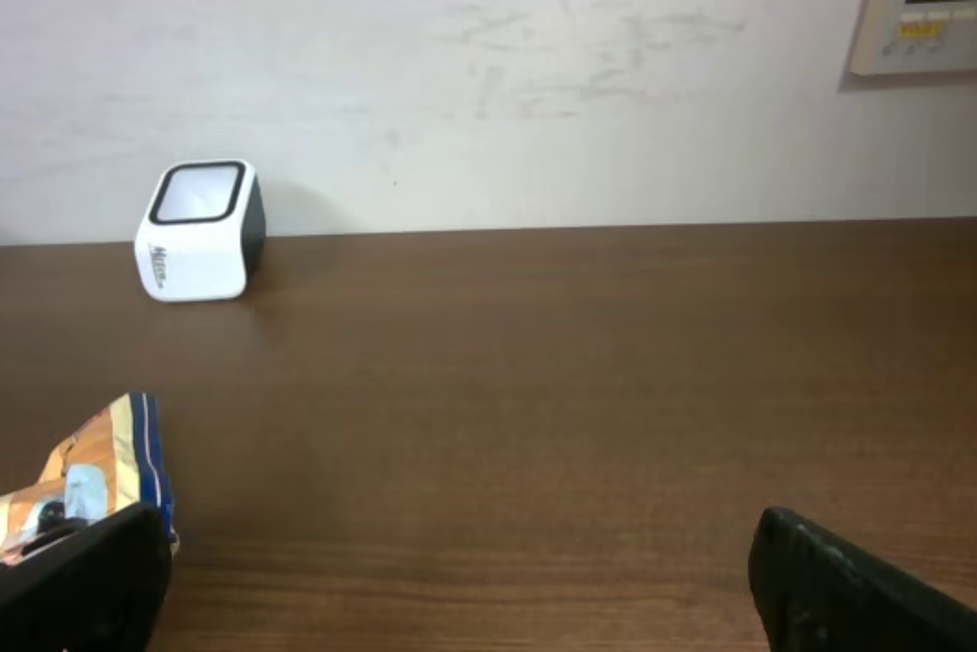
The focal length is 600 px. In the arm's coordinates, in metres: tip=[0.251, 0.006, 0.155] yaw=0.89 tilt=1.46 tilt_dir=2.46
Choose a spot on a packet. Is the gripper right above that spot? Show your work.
Packet: pixel (74, 503)
Going straight down, the gripper lands: below the image
Offset right in the image ≈ -0.157 m
Offset up in the image ≈ 0.100 m
Image right, in the arm's axes = (cos(yaw), sin(yaw)) = (cos(0.89), sin(0.89)) = (0.629, 0.777)
Image up, in the arm's axes = (-sin(yaw), cos(yaw)) = (-0.777, 0.629)
Move = offset right * image right + offset up * image up = -0.157 * (0.629, 0.777) + 0.100 * (-0.777, 0.629) = (-0.176, -0.059) m
Goal = tip + move = (0.251, 0.006) + (-0.176, -0.059) = (0.075, -0.053) m
Distance to move = sqrt((-0.176)^2 + (-0.059)^2) = 0.186 m
Lined up (within 0.02 m)? 0.186 >= 0.02, so no
